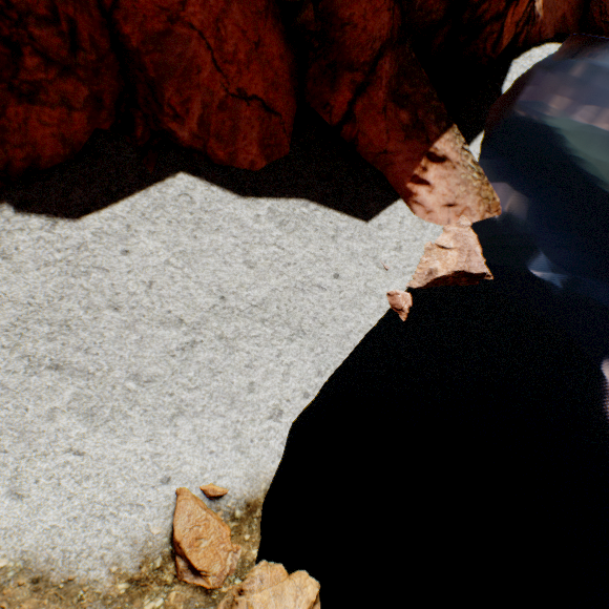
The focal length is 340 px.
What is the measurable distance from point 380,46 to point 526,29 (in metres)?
13.9

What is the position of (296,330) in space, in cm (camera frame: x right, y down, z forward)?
(-18, 64, 826)

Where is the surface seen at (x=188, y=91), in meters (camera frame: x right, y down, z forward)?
(-2.76, -5.07, 8.27)

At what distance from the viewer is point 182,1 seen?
26.1ft

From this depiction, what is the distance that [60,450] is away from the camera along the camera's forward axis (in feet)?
20.1

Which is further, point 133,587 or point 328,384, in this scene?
point 328,384

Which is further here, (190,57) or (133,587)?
(190,57)

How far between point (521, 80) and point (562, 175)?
7.58m

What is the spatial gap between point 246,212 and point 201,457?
5792 millimetres

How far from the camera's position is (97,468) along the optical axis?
20.0 feet

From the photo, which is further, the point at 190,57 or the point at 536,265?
the point at 536,265

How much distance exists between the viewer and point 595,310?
9.62 m

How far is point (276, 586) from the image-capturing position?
5.64 meters

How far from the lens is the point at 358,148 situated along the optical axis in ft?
35.0

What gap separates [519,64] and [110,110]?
66.6ft

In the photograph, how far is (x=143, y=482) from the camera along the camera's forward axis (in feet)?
20.3

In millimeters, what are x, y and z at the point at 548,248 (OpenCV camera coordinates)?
(8072, -1842, 10864)

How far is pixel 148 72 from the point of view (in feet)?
26.6

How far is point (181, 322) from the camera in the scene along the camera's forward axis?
24.5 feet

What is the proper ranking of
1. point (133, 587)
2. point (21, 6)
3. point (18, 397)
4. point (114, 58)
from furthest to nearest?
point (114, 58), point (21, 6), point (18, 397), point (133, 587)

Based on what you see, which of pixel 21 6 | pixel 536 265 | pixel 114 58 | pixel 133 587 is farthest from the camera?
pixel 536 265

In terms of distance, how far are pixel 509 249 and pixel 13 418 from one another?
13.3 meters

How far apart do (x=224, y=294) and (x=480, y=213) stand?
9.07 meters
